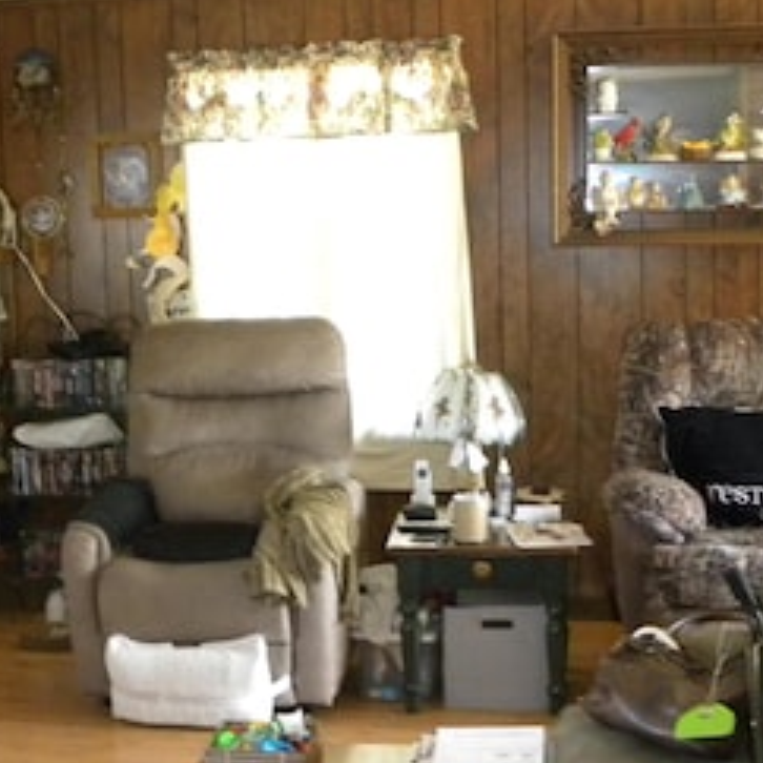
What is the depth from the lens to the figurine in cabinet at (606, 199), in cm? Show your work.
Edges: (605, 170), (605, 235)
Actual span parallel to the image plane ≈ 22.1 cm
Span in the image = 235 - 170 = 65 px
Focal length ≈ 1560 px
Distance from the camera = focal length · actual span / span in the image = 1560 · 22.1 / 65 = 530.4 cm
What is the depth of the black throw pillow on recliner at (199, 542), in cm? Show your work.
Edges: (127, 542), (254, 546)
Actual span parallel to the image plane ≈ 37.8 cm
Span in the image = √((254 - 127)² + (546 - 542)²) = 127 px
Distance from the camera = focal length · actual span / span in the image = 1560 · 37.8 / 127 = 464.3 cm
